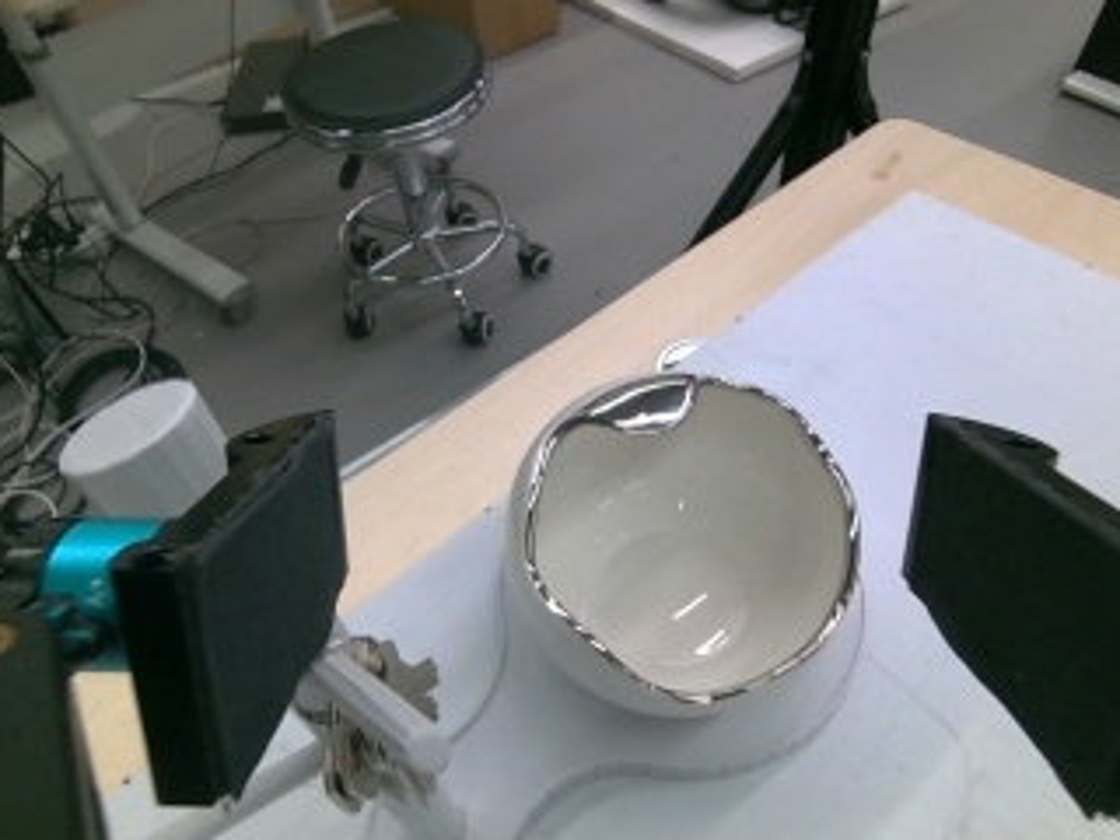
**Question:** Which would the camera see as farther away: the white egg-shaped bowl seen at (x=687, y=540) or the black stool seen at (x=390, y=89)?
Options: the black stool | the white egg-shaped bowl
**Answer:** the black stool

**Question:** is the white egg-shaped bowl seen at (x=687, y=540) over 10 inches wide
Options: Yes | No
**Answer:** No

